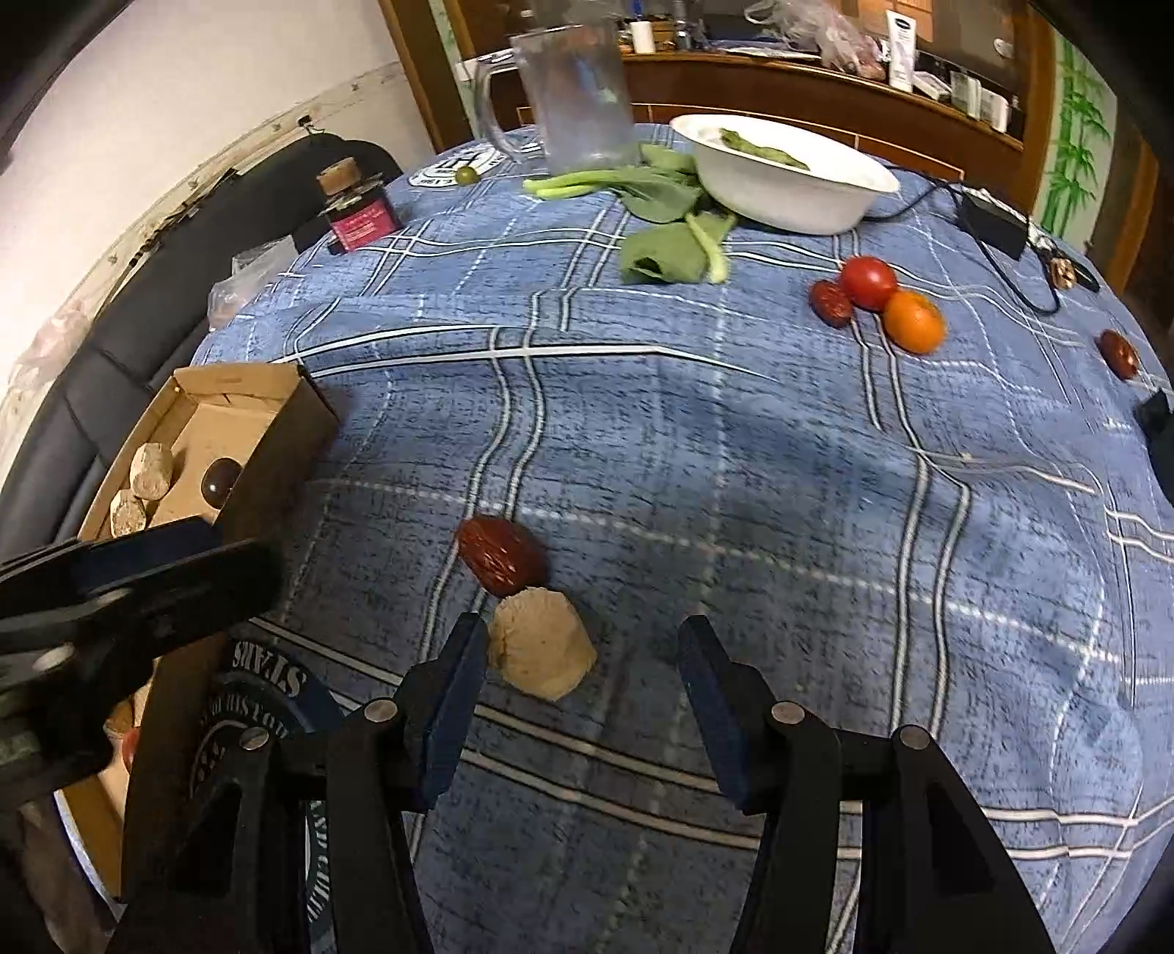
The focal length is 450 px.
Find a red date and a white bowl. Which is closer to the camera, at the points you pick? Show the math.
Red date: at (501, 561), depth ~ 13.3 cm
White bowl: at (792, 194), depth ~ 18.3 cm
Compare the depths: 13.3 < 18.3
Closer: red date
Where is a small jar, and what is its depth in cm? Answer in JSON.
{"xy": [356, 210], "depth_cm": 27.9}
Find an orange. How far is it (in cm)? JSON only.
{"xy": [911, 320], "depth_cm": 15.3}
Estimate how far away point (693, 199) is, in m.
0.23
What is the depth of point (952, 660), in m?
0.10
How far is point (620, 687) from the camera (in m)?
0.12
